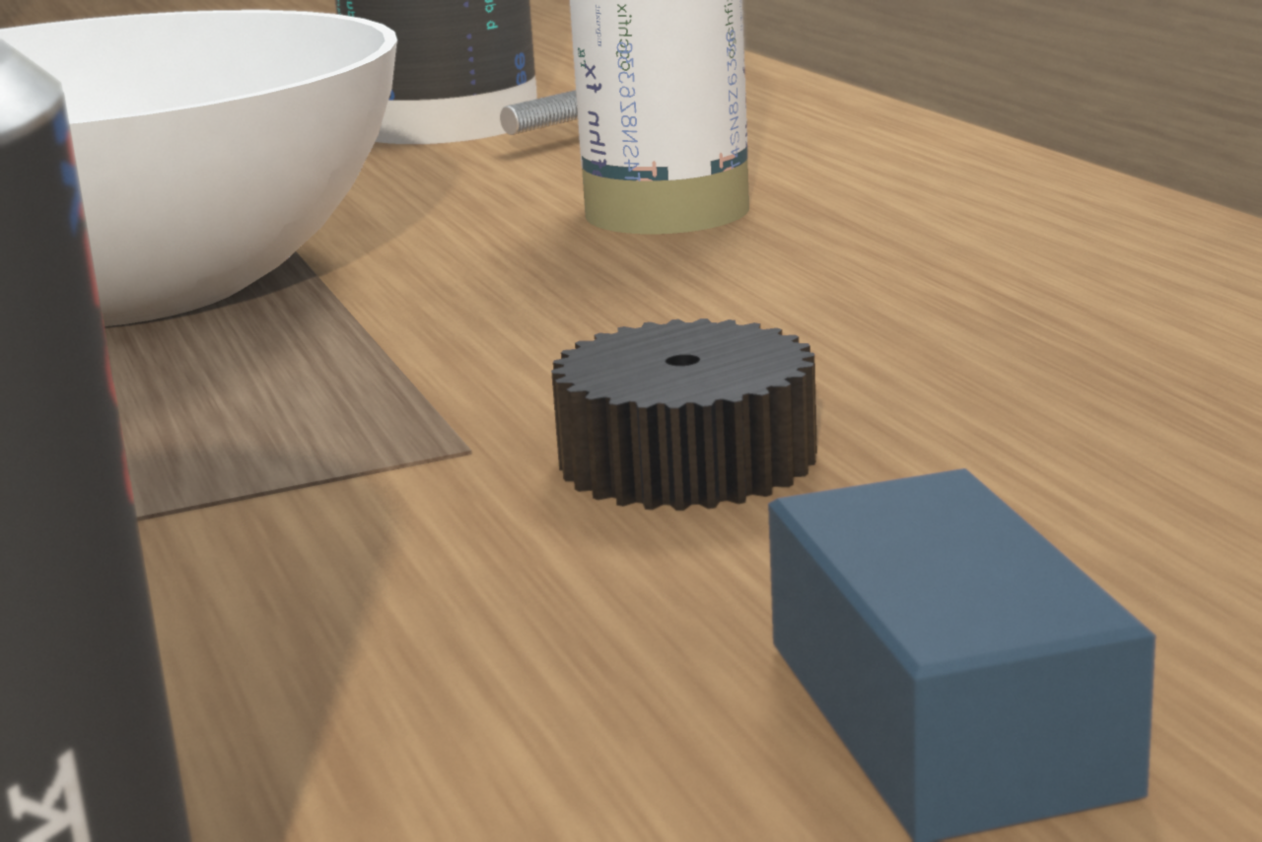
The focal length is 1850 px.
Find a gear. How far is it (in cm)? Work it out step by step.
Position in the image: (685, 413)
Edges: (555, 419), (816, 410)
Apparent size = √((816 − 555)² + (419 − 410)²) = 261 px
Real size ≈ 4.9 cm
Depth = focal length × real size ÷ apparent size = 1850 × 4.9 ÷ 261 = 34.7 cm
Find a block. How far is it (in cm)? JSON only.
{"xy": [960, 655], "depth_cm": 22.9}
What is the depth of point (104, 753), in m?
0.18
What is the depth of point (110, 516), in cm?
18.3
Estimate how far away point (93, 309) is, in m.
0.18
